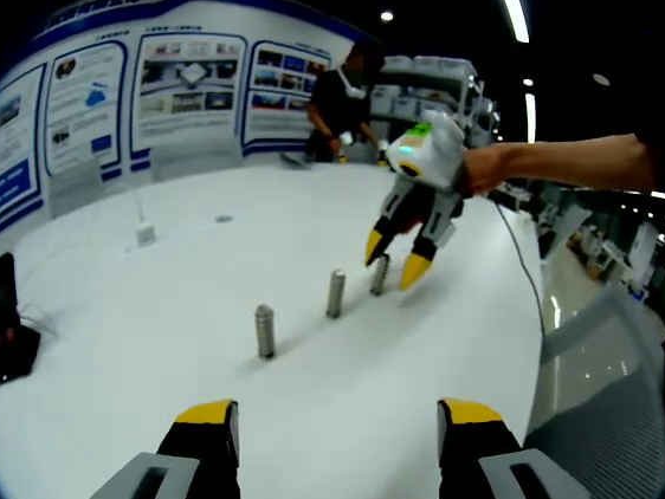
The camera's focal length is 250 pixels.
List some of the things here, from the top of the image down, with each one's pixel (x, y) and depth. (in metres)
1. blue white poster: [282, 78]; 1.738 m
2. gray mesh chair: [192, 157]; 0.816 m
3. white power adapter: [146, 237]; 0.338 m
4. metal spring: [382, 265]; 0.300 m
5. metal spring: [337, 280]; 0.253 m
6. metal spring: [264, 313]; 0.190 m

